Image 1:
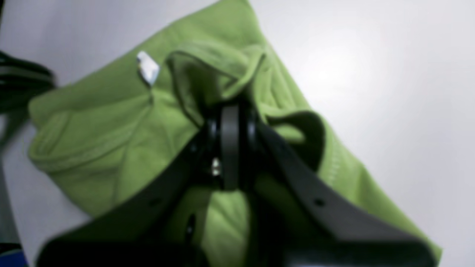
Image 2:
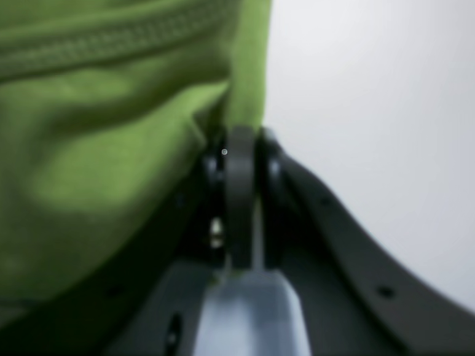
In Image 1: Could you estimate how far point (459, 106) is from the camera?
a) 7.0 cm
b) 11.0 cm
b
